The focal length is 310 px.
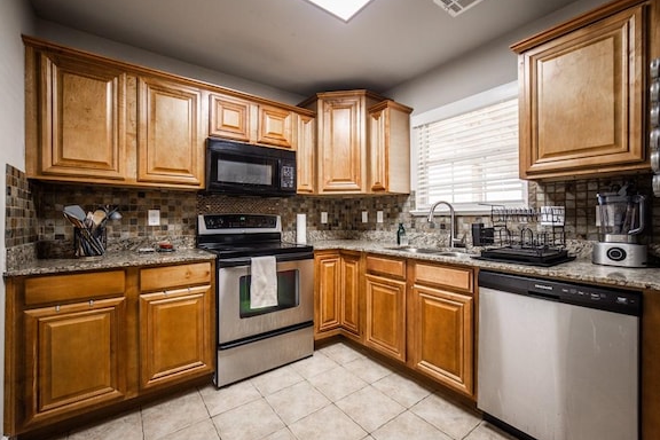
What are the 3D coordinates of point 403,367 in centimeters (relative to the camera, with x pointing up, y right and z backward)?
(-110, 55, -232)

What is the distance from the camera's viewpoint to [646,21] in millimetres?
1447

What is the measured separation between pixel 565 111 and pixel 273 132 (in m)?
2.11

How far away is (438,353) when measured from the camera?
1.99 metres

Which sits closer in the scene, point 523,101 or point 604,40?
point 604,40

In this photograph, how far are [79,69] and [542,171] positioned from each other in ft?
9.51

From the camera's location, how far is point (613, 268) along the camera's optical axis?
59.6 inches

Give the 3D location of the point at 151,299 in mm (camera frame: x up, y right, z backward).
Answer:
(-488, -1090, -1929)

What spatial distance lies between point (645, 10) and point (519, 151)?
80 centimetres

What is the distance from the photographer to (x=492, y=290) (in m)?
1.69

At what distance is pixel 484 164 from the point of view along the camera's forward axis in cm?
249

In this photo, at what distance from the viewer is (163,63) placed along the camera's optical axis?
8.50 ft

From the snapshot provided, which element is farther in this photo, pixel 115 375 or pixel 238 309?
pixel 238 309

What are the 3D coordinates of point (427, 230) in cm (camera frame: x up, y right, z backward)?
(-10, 89, -280)

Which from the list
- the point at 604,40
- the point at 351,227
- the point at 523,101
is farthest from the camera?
the point at 351,227

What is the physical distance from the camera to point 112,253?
2219 mm

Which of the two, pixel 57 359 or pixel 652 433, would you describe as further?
pixel 57 359

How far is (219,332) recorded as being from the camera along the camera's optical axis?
2.14 metres

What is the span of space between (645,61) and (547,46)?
1.55 feet

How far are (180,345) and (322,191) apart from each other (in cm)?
171

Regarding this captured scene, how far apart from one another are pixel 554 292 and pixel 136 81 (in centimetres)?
280

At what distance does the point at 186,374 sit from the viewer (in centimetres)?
205

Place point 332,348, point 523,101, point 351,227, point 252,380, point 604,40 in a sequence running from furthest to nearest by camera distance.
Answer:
point 351,227 → point 332,348 → point 252,380 → point 523,101 → point 604,40
